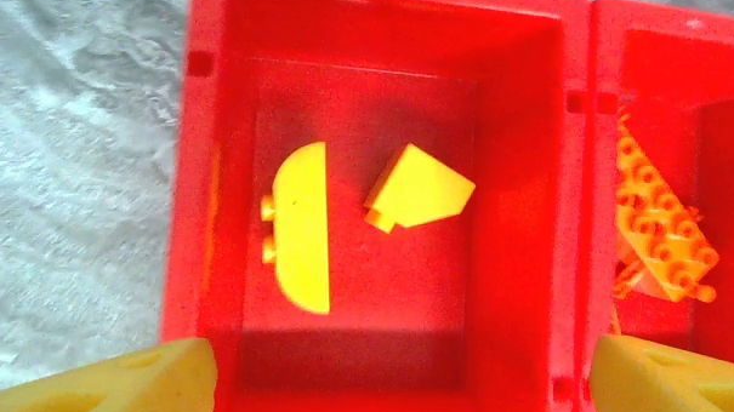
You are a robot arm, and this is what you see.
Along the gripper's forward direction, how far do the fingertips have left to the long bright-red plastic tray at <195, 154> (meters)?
Approximately 0.049 meters.
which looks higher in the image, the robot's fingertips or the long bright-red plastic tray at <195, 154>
In the image, the long bright-red plastic tray at <195, 154> appears higher than the robot's fingertips.
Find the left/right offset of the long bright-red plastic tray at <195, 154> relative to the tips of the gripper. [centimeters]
Something like 5.5 centimeters to the left.
